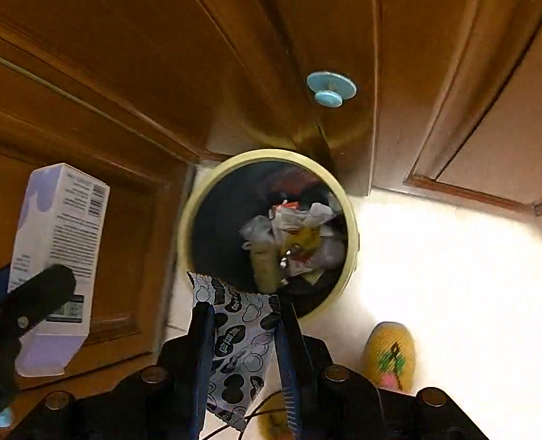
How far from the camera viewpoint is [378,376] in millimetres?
494

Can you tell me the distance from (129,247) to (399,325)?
51.3 cm

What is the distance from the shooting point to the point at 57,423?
2.10 inches

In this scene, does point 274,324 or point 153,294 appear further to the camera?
point 153,294

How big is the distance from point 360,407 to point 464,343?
0.614m

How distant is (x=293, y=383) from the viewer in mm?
79

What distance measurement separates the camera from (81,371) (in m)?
0.439

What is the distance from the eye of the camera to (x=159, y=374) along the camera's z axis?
0.075m

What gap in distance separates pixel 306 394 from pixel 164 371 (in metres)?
0.037

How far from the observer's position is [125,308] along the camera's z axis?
0.559 meters

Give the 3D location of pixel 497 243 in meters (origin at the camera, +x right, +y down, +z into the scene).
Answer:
(0.449, 0.040, 0.535)

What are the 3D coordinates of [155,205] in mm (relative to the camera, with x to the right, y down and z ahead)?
(-221, -29, 605)

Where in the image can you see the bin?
(186, 220)

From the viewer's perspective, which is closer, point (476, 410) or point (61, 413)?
point (61, 413)

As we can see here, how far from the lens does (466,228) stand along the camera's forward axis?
55.6 cm

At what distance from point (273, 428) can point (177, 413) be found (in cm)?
59.6

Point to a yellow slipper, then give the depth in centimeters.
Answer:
(389,353), 51.5 centimeters

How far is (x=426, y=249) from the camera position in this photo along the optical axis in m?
0.572

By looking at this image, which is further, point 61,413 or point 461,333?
point 461,333
